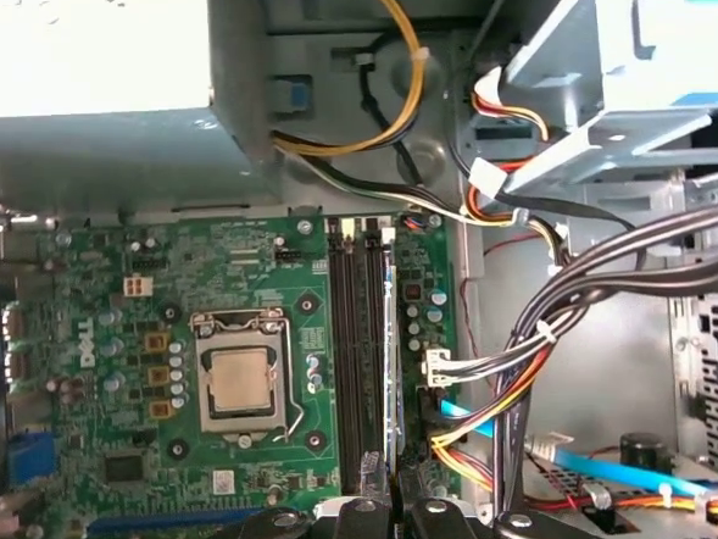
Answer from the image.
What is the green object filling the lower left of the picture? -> A computer motherboard
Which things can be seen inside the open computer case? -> There is a green circuit board with a processor in its socket, memory slots, bundles of cables, a blue cable and metal case panels.
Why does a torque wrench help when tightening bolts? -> It lets you tighten a bolt to a set torque, so it is neither too loose nor too tight.
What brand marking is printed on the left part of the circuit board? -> DELL
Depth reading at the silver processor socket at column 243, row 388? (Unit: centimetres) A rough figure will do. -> 26 cm
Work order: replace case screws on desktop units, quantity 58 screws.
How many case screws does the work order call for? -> The work order calls for 58 screws.
